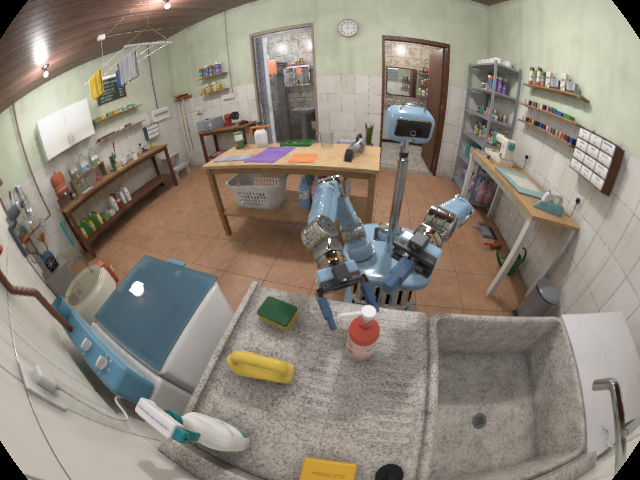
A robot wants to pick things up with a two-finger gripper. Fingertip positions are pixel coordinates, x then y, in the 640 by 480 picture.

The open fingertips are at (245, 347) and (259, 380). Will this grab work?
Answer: Yes

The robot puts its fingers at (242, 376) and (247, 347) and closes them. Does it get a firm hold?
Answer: Yes

